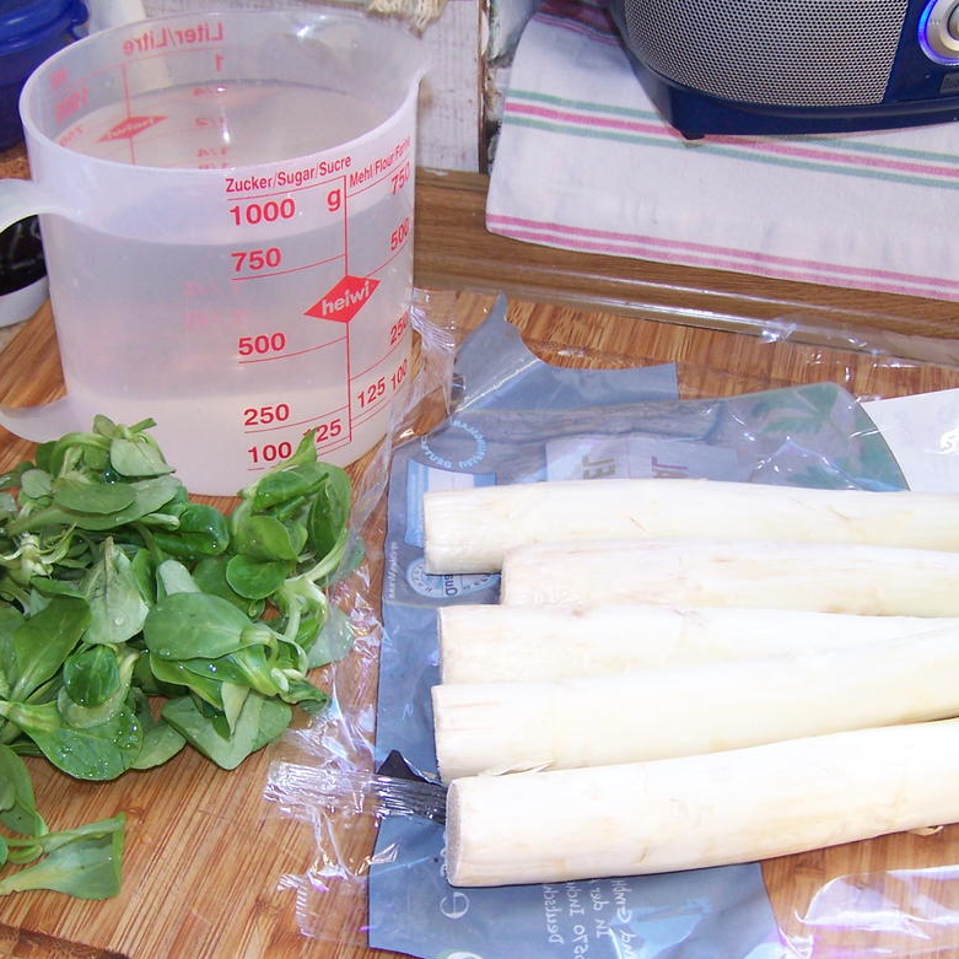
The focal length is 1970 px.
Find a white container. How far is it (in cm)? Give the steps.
Position in the image: (211, 236)
Opposite edges: (43, 440), (335, 15)
Size in the image = sqrt((335 - 43)^2 + (440 - 15)^2) = 516 px
Physical size: about 16.0 cm
Depth = focal length * physical size / size in the image = 1970 * 16.0 / 516 = 61.1 cm
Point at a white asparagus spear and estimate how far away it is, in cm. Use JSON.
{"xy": [770, 521], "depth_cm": 60.2}
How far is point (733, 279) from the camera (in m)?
0.739
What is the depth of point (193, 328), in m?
0.600
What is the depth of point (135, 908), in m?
0.532
